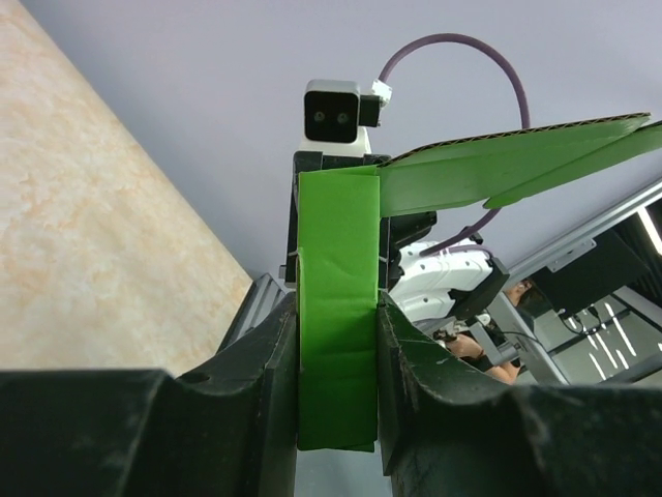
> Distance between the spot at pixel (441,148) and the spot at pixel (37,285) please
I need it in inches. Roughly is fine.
Around 16 in.
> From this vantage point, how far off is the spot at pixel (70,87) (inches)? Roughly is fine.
Around 25 in.
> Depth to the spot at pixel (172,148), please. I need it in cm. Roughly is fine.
Around 78 cm.
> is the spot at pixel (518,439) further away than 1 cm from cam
Yes.
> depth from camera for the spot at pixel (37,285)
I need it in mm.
Around 383 mm.
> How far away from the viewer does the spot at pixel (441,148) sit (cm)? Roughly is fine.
Around 13 cm.
